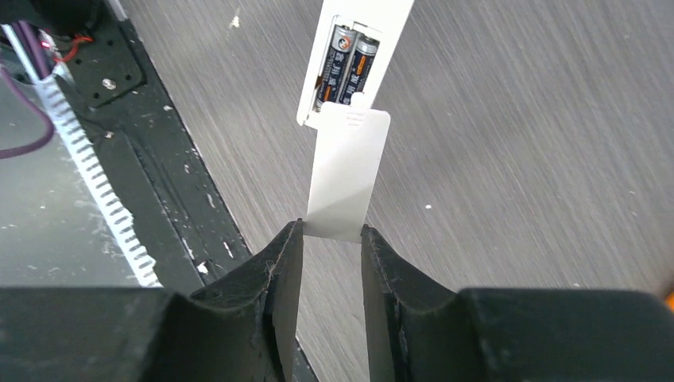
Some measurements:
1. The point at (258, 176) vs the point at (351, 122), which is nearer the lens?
The point at (351, 122) is closest.
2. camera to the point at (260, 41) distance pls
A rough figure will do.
It's roughly 14 inches from the lens.
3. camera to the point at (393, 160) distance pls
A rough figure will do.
Roughly 14 inches.
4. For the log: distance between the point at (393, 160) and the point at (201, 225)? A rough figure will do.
It comes to 9 inches.
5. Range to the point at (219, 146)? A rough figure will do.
About 14 inches from the camera.
